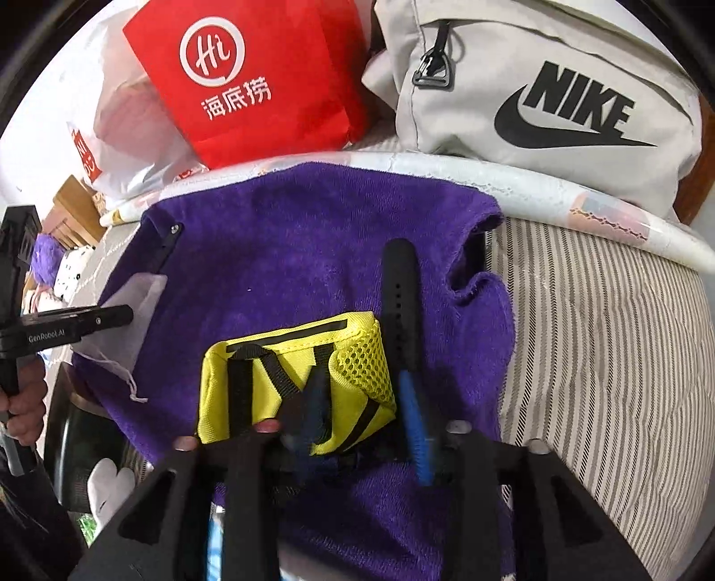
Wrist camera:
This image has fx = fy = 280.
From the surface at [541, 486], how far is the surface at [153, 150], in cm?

46.4 centimetres

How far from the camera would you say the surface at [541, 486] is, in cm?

4.9 centimetres

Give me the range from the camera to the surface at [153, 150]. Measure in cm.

24.8 centimetres

